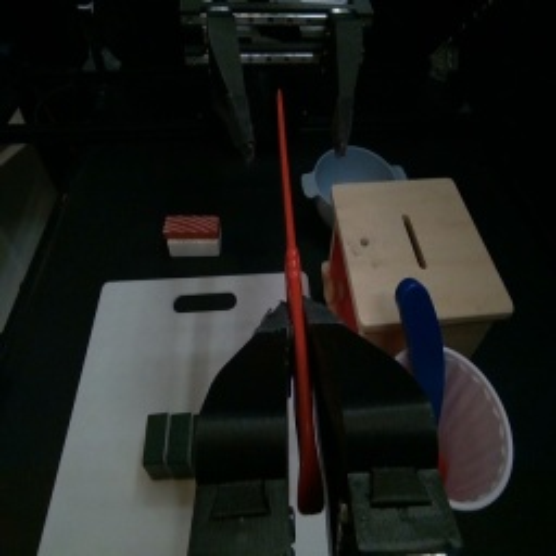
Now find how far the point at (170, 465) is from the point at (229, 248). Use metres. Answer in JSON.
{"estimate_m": 0.233}
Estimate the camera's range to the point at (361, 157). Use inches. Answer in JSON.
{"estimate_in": 20.4}
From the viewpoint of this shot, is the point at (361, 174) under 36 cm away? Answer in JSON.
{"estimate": false}
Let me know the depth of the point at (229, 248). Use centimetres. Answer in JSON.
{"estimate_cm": 47.5}
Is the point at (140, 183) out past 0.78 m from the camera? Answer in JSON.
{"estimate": false}
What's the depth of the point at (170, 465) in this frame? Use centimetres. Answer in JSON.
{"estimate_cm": 30.7}
